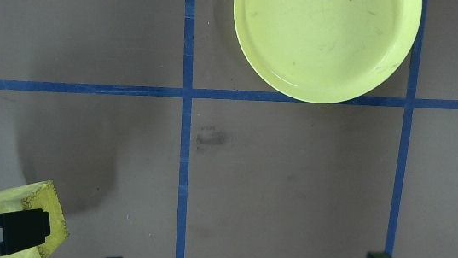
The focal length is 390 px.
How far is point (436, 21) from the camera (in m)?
0.407
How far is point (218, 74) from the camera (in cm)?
41.1
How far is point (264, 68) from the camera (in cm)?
40.3
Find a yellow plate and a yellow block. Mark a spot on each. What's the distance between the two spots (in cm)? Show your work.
Yellow plate: pixel (327, 5), depth ≈ 39.9 cm
Yellow block: pixel (38, 195), depth ≈ 34.8 cm
Offset in the image plane ≈ 32.5 cm
Depth offset = 39.9 − 34.8 = 5.1 cm
Total distance = √(offset in the image plane² + depth offset²) = √(32.5² + 5.1²) = 32.9 cm
